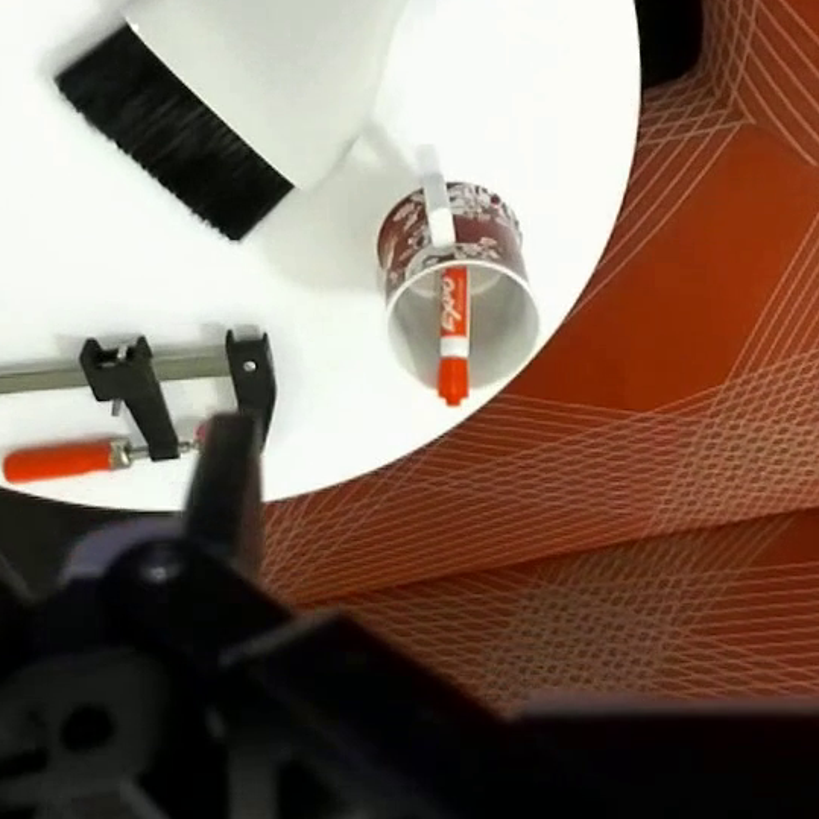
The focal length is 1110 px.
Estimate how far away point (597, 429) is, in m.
1.194
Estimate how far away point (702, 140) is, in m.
1.003
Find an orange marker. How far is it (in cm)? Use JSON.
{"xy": [450, 382], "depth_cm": 59.1}
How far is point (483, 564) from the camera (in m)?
1.316
